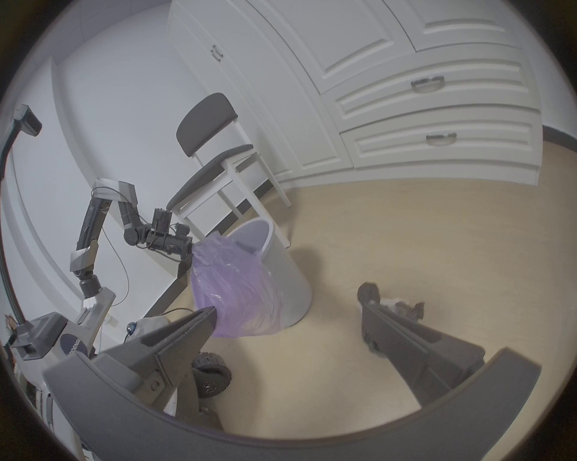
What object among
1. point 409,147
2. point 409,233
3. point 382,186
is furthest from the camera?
point 382,186

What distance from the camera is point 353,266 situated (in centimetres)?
41.8

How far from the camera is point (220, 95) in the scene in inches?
23.28

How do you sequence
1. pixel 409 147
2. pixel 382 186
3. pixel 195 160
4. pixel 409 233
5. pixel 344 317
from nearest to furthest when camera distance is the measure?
1. pixel 344 317
2. pixel 409 233
3. pixel 409 147
4. pixel 382 186
5. pixel 195 160

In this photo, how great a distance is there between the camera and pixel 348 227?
0.548 metres

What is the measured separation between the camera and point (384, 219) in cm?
47.6

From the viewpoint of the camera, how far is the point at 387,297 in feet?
0.994

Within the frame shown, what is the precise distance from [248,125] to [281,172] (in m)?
0.414

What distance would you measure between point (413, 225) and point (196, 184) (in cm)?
72.4

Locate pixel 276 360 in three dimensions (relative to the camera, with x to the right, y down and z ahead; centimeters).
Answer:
(-3.0, 32.4, 32.2)

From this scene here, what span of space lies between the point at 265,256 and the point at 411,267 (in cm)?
34.6

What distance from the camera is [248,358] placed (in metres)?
0.357

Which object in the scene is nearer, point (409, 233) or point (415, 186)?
point (409, 233)

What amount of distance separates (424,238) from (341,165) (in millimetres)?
541

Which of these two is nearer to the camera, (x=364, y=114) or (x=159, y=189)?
(x=364, y=114)

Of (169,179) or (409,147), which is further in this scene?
(169,179)

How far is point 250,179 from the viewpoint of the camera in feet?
4.661

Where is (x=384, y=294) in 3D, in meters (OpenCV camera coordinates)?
(0.222, 0.147, 0.312)

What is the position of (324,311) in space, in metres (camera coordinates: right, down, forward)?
(0.091, 0.206, 0.367)

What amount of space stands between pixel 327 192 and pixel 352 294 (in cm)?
61.9

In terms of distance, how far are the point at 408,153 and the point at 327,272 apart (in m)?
0.542

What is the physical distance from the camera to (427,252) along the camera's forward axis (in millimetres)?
311

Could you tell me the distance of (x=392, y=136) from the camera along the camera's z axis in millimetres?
463
